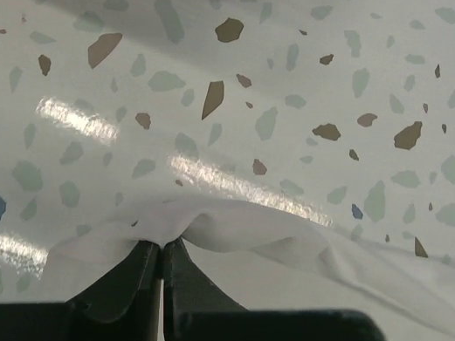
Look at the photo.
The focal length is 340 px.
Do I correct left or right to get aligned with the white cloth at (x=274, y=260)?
right
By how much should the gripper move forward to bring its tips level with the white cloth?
approximately 0.026 meters
